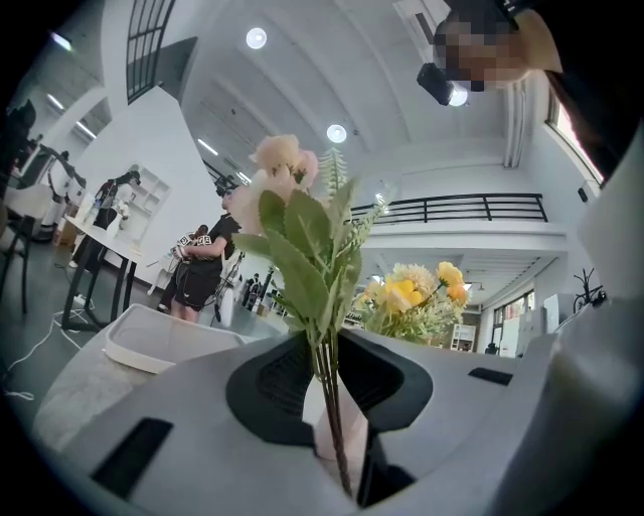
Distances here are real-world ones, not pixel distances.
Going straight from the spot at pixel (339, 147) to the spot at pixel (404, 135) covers 2.10 m.
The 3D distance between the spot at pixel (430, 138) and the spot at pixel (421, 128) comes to 0.41 m.
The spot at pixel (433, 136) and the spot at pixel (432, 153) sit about 0.49 m from each other.
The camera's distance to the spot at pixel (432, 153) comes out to 3.28 m.
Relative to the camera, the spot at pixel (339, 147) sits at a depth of 4.50 m.
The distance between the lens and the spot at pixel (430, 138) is 3.08 m.
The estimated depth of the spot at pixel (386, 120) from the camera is 3.19 m.
